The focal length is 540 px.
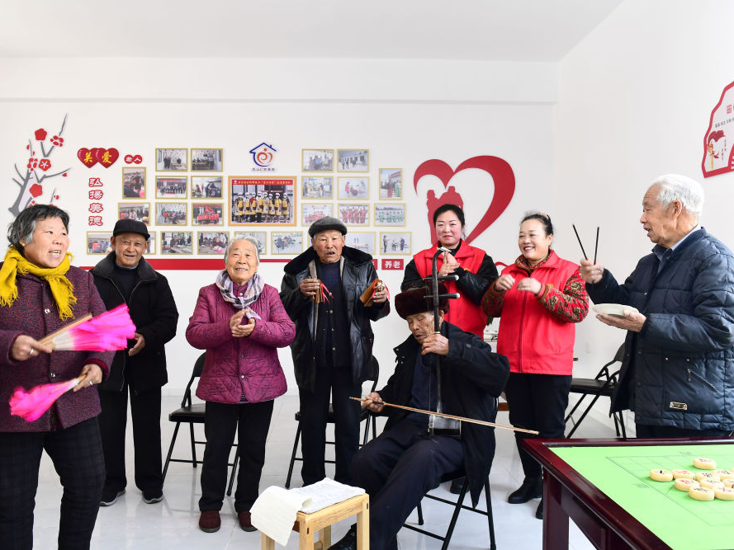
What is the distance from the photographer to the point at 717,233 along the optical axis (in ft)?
11.5

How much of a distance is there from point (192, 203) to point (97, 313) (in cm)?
381

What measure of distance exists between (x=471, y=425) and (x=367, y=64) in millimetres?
4419

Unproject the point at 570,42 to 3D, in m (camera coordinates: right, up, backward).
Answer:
(2.00, 2.30, -5.41)

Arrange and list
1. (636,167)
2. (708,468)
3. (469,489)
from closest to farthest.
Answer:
(708,468), (469,489), (636,167)

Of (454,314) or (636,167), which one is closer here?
(454,314)

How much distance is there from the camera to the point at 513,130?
595cm

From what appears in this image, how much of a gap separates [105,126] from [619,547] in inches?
238

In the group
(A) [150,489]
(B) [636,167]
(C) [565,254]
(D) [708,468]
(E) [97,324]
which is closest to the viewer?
(D) [708,468]

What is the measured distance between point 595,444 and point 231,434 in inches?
71.7

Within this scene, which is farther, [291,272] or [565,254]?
[565,254]

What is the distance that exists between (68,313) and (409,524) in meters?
1.84

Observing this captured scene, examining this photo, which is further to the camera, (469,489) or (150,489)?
(150,489)

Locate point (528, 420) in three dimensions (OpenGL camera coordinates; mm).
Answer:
(945, -850, -3195)

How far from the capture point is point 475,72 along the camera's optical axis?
5.82m

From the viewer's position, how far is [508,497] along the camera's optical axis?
3237mm

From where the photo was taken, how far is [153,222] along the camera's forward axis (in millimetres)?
5763

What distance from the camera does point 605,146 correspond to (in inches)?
195

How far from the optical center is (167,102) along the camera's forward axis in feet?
18.9

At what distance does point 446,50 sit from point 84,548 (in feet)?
17.2

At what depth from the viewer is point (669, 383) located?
2.21 metres

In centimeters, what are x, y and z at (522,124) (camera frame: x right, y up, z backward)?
(169, 165, -595)

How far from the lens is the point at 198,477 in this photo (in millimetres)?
3526
